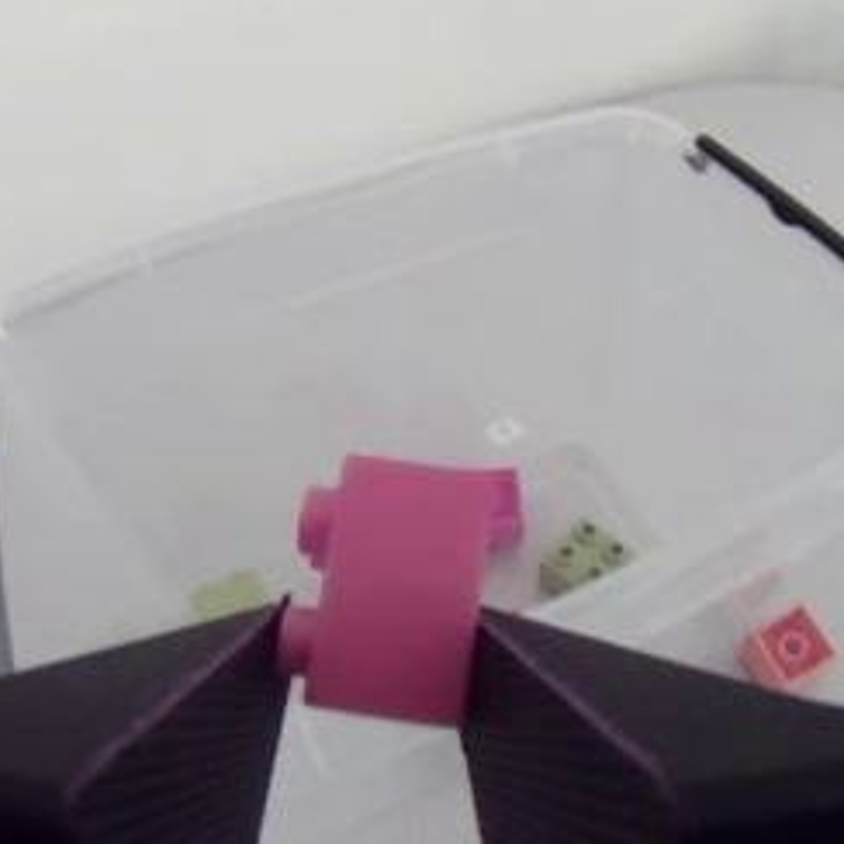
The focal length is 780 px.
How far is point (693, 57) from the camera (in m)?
0.703
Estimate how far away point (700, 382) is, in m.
0.309
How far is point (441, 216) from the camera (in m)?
0.290
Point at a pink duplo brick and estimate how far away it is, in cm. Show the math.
Pixel: (402, 572)
Endpoints: (381, 718), (420, 462)
Span in the image = √((420 − 381)² + (718 − 462)²) = 259 px
Physical span ≈ 3.4 cm
Depth = focal length × physical span ÷ span in the image = 780 × 3.4 ÷ 259 = 10.2 cm
